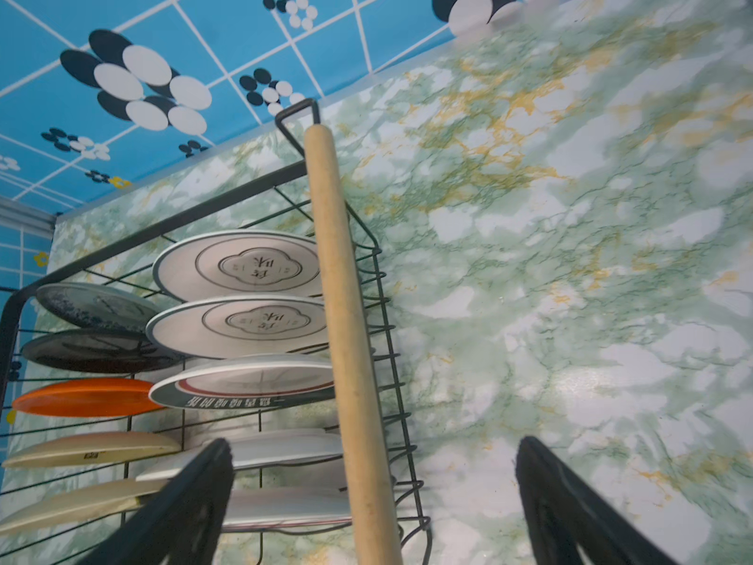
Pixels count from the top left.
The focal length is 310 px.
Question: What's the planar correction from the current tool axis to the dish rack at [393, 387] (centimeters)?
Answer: 2.6 centimeters right, 15.1 centimeters down.

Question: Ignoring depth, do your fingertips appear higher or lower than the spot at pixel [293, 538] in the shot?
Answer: Higher.

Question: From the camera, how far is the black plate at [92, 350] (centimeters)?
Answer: 35.2 centimeters.

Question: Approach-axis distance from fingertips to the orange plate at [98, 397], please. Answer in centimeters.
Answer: 17.4 centimeters.

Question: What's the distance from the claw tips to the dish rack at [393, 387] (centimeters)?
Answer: 23.6 centimeters.

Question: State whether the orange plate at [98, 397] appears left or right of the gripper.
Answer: Left.

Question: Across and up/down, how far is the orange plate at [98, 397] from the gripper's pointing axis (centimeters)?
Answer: 27.8 centimeters left, 16.0 centimeters down.

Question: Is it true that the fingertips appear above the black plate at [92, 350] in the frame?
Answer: No.

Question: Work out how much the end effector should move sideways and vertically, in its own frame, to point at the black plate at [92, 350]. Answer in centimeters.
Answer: 30.9 centimeters left, 13.8 centimeters down.

